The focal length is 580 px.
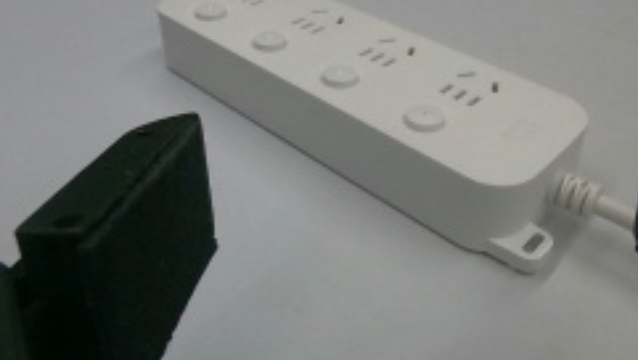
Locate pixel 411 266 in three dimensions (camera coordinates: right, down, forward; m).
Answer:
(0.032, 0.029, 0.193)

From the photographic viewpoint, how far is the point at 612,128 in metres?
0.247

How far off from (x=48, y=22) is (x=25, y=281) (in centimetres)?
31.4

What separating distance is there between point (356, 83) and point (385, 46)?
33 millimetres

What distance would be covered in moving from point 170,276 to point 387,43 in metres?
0.183

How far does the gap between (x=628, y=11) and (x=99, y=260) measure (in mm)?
367

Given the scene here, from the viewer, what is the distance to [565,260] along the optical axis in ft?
0.623

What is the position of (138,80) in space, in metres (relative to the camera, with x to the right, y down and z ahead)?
(-0.088, -0.049, 0.295)

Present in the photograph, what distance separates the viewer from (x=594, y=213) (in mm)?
185

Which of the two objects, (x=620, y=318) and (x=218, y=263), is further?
(x=218, y=263)

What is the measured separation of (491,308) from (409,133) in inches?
2.55

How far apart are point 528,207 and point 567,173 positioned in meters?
0.021

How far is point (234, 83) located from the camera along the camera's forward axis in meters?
0.257

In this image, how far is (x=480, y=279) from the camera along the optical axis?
0.187 meters

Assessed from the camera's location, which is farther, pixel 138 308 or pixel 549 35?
pixel 549 35

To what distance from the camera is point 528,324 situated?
171mm

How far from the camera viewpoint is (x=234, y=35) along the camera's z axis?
259mm

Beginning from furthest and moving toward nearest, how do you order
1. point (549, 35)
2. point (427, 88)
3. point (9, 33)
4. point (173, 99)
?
1. point (9, 33)
2. point (549, 35)
3. point (173, 99)
4. point (427, 88)

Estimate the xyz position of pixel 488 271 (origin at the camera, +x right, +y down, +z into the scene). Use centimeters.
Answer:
(5.7, 3.1, 18.9)

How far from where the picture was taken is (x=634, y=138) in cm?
24.1

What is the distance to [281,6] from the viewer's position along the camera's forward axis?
0.280 meters

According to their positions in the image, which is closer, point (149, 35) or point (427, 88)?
point (427, 88)

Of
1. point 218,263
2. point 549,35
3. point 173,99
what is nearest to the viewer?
point 218,263
